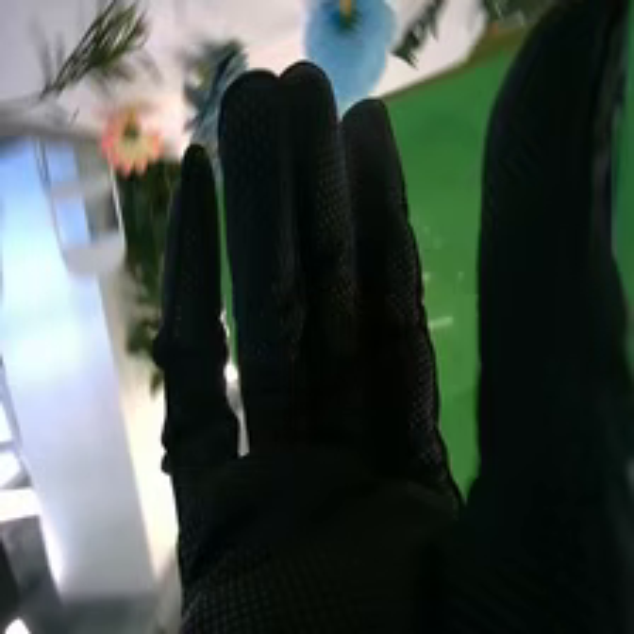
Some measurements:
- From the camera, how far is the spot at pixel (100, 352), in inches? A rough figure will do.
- That's 101 in.
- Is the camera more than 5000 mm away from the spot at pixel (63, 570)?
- No
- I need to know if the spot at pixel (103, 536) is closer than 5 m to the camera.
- Yes
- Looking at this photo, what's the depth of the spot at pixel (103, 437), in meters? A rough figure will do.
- Approximately 2.65 m.
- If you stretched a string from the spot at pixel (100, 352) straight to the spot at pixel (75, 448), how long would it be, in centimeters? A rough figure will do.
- ~56 cm
